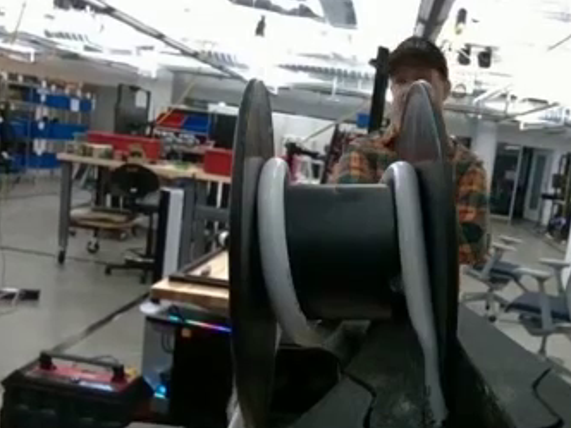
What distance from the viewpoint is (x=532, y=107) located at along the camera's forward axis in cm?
470.5

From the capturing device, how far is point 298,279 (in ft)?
0.345

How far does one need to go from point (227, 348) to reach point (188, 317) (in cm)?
23.3

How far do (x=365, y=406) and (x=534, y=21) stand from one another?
523.7cm

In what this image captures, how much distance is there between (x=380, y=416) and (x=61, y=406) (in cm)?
256.8

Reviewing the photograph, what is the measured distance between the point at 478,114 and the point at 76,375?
13.070ft

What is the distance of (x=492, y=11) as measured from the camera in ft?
15.315

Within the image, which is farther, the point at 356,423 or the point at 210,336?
the point at 210,336

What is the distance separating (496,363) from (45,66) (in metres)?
5.996

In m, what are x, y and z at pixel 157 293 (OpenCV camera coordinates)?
(-0.532, 0.339, 2.483)

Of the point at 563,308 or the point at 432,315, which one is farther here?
the point at 563,308

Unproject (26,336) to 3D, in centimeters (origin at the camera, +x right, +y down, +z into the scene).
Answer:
(-167.1, 80.7, 394.3)

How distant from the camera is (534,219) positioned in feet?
15.807

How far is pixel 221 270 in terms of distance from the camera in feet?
9.062

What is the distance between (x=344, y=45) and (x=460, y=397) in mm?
5232

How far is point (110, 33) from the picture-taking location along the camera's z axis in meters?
5.333

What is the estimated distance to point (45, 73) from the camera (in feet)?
18.077

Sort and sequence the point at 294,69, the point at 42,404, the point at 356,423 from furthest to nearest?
the point at 294,69, the point at 42,404, the point at 356,423

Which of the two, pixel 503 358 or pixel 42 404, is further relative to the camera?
pixel 42 404

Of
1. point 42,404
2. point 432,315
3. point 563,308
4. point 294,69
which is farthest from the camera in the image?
point 294,69

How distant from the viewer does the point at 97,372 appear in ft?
8.063

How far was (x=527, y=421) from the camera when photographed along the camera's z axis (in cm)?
5.8

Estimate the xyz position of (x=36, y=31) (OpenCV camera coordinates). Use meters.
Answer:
(-2.125, -1.584, 5.302)
